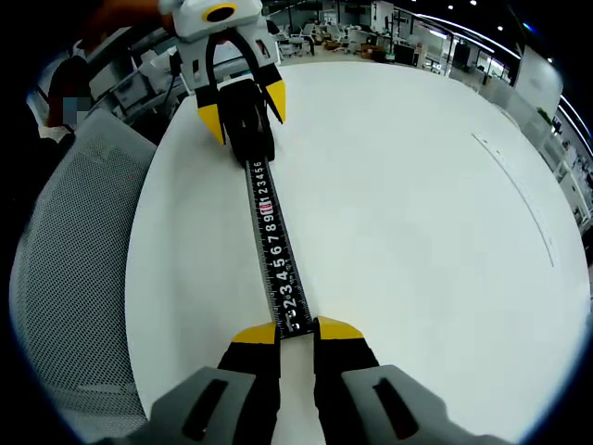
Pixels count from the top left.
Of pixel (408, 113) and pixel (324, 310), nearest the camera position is pixel (324, 310).
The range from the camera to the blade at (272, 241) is 14.8 centimetres.
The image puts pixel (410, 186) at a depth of 17.6 centimetres.
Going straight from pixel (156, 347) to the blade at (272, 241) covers 14.8 centimetres.
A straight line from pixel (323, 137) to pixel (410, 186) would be 11.7 centimetres long.
